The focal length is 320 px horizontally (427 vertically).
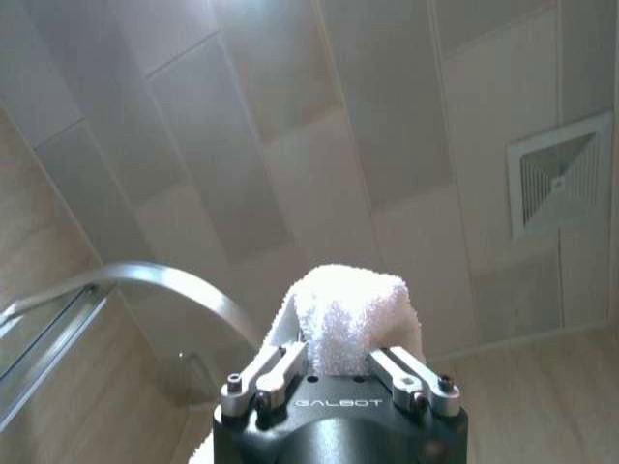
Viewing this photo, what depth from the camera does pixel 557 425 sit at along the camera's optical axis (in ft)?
3.193

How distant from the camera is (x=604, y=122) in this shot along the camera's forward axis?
2.927 ft

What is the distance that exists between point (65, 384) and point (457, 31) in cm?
160.7

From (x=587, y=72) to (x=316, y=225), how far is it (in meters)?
0.870

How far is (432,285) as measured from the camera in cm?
119.2

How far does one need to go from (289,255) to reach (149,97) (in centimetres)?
67.5

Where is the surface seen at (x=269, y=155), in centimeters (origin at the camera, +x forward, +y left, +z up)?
(113.2, 15.5, 22.4)

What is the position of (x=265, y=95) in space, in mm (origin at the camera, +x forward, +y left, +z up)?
(1059, 159, 362)

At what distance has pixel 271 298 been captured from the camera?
4.468 feet

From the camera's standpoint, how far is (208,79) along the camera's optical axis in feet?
3.521

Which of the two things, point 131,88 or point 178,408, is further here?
point 178,408

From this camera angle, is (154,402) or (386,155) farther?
(154,402)

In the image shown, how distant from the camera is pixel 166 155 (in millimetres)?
1200

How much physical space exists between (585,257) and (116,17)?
66.29 inches

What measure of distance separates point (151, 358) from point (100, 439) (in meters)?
0.331

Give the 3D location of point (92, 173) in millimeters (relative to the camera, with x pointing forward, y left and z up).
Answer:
(1278, 901, 199)

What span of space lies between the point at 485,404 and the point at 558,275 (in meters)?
0.422

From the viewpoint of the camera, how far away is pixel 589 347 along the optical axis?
1079mm

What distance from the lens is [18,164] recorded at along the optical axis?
124.6cm

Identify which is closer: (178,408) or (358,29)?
(358,29)

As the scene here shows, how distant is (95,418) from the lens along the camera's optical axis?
4.041ft
